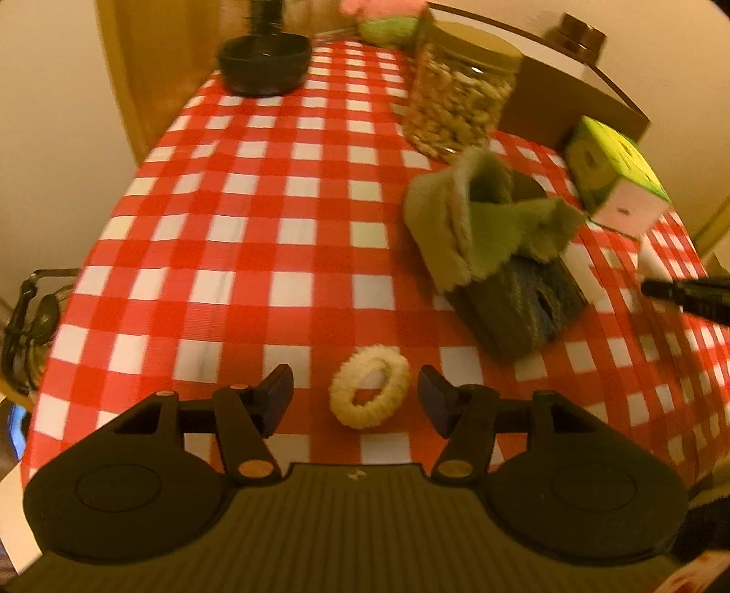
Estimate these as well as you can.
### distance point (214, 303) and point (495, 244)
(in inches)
7.6 in

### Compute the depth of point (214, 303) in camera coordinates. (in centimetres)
21.5 cm

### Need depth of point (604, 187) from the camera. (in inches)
11.6 in

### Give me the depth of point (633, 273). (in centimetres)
29.2 cm

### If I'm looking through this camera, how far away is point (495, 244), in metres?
0.218 m

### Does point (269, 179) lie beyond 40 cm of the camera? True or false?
false

